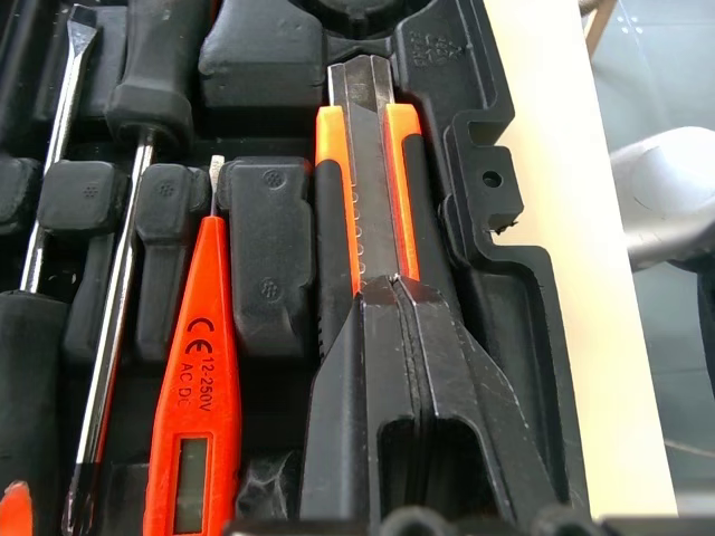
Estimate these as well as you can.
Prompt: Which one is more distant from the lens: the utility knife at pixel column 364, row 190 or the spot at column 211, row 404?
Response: That's the utility knife at pixel column 364, row 190.

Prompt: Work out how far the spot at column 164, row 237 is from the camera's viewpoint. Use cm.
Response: Close to 10.5 cm.

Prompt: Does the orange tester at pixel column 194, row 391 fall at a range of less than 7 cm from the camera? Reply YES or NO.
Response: NO

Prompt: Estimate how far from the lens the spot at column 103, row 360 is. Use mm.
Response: Roughly 98 mm from the viewpoint.

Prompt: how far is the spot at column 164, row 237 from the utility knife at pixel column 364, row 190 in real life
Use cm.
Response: About 4.9 cm, straight-line.

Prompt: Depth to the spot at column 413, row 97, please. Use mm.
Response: Its depth is about 121 mm.

